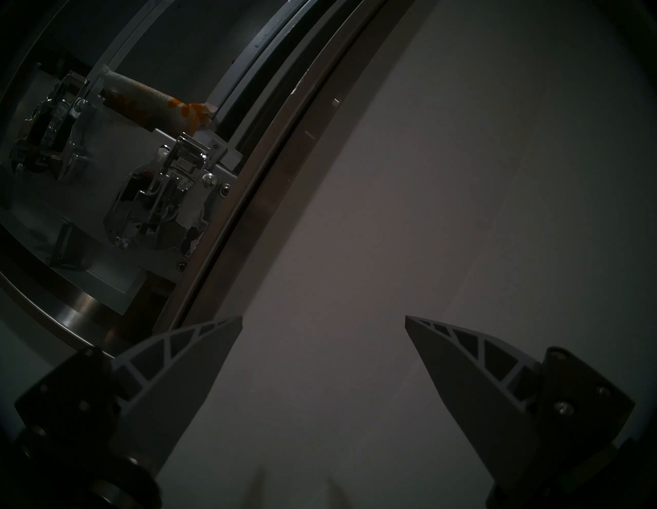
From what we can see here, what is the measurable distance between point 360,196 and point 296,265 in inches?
3.89

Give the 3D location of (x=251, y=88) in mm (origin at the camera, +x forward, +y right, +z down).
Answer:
(198, -62, -140)

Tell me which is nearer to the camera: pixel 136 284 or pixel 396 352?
pixel 136 284

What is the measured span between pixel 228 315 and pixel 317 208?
141mm

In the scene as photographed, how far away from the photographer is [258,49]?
19.2 centimetres

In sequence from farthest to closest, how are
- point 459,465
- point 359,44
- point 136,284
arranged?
point 459,465 → point 359,44 → point 136,284

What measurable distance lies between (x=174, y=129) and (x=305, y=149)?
0.116 m

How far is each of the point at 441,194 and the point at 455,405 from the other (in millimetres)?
261

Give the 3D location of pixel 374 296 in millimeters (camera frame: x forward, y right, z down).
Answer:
(284, 58, 50)

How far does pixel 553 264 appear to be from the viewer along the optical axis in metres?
0.264

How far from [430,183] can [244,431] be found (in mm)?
365

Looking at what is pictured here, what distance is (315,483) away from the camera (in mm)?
311

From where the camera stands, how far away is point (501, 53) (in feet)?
0.939

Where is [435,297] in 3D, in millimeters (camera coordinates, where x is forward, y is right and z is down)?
(305, 140, 57)

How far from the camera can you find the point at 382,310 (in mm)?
289

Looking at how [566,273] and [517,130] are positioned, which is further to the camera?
[517,130]

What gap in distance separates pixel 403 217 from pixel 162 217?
0.234 metres

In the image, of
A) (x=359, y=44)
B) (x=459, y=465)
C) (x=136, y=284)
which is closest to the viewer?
(x=136, y=284)

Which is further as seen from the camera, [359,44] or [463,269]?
[463,269]

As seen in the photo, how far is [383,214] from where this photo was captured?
0.272 metres

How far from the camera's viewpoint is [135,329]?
0.186 metres

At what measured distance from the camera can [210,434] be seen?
261 millimetres

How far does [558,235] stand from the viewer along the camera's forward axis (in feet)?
0.874
